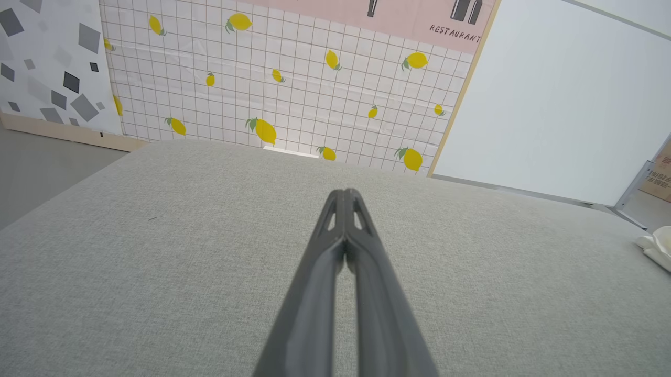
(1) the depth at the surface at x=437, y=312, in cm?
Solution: 24.9 cm
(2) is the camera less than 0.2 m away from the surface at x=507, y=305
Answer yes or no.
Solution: No
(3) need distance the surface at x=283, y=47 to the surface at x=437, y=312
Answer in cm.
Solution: 87.4 cm
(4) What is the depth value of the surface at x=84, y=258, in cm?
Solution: 24.0 cm
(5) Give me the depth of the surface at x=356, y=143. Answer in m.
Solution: 1.014 m
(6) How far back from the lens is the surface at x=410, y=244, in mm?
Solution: 322 mm
